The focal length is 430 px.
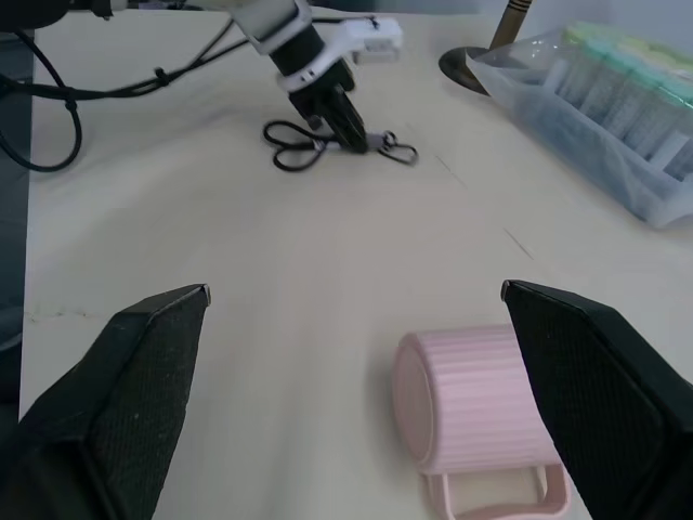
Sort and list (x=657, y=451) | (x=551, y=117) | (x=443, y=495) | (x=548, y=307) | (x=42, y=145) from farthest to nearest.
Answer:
(x=551, y=117) → (x=42, y=145) → (x=443, y=495) → (x=548, y=307) → (x=657, y=451)

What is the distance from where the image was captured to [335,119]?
0.404 meters

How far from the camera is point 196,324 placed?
3.74 inches

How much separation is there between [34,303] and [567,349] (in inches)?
12.63

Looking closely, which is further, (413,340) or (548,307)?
(413,340)

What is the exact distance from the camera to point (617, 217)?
44.3cm

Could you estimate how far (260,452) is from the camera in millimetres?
245

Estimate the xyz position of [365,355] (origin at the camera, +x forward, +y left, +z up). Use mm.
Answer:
(294, -18, -67)

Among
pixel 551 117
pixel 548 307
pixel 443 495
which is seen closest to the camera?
pixel 548 307

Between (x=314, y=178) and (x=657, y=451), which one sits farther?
(x=314, y=178)

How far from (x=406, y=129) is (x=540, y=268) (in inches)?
9.01

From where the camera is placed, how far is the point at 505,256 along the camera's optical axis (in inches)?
15.14

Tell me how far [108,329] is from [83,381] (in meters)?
0.012

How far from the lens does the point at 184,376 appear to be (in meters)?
0.086

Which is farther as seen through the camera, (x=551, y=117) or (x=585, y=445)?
(x=551, y=117)

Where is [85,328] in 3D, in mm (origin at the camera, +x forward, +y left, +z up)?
(277, 166, -46)

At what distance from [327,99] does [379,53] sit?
0.062 metres

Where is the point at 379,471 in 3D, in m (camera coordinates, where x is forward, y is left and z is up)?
(0.245, -0.023, -0.123)

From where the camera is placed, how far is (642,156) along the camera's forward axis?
1.487 feet

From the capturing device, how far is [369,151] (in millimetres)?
461

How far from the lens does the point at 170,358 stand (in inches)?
3.10

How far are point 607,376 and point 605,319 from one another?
0.035 ft

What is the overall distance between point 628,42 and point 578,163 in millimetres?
137
